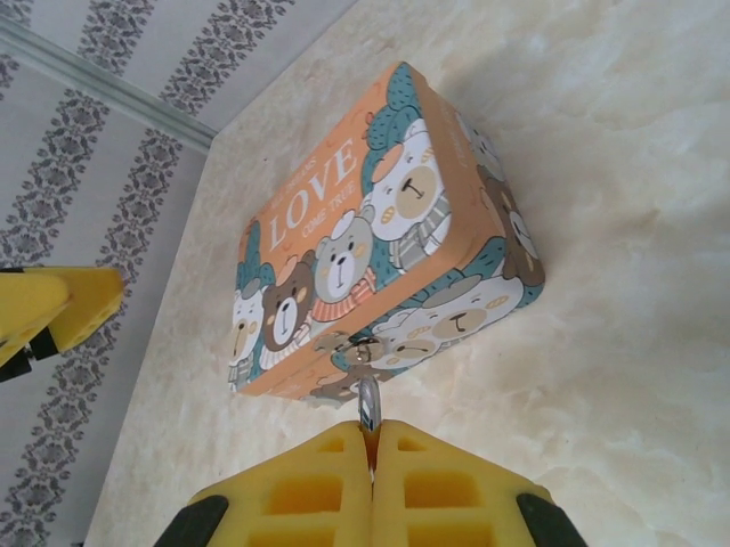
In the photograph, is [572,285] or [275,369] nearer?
[572,285]

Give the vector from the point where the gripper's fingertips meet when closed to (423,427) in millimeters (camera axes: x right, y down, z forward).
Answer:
(30, 44, 143)

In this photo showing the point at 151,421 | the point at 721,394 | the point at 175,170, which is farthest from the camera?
the point at 175,170

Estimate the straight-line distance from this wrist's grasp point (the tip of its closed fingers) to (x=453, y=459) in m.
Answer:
0.024

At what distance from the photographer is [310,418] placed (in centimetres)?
31.6

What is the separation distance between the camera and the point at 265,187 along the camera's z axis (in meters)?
0.534

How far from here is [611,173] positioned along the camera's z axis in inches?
7.91

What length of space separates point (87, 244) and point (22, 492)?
0.385m

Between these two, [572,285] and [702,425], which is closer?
[702,425]

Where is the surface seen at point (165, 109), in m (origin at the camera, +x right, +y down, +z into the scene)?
(-0.370, -0.313, 0.826)

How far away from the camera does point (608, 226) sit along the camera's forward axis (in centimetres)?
19.4

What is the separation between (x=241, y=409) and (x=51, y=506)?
0.502 meters

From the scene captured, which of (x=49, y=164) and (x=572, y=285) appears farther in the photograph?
(x=49, y=164)

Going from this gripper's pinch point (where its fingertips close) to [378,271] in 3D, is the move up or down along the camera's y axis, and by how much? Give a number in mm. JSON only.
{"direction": "up", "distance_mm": 38}

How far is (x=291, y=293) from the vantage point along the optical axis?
24.0 cm

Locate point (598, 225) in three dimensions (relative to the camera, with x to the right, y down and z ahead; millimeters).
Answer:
(103, -24, 198)

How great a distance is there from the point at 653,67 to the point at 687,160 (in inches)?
2.13

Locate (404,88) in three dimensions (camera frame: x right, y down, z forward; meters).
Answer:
(0.019, -0.094, 0.220)

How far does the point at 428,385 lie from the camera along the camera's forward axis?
9.59 inches

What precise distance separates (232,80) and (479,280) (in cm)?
68.8

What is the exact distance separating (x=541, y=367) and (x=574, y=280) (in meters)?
0.041

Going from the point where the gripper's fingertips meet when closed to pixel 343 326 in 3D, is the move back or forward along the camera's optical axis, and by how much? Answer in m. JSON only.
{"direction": "forward", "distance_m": 0.112}

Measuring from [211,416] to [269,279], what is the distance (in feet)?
0.800

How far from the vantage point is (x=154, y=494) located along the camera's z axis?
19.40 inches

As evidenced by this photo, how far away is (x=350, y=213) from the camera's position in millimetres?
220

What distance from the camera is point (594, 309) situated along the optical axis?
18.7cm

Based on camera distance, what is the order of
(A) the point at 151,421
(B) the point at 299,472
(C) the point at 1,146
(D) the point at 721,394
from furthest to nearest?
1. (C) the point at 1,146
2. (A) the point at 151,421
3. (D) the point at 721,394
4. (B) the point at 299,472
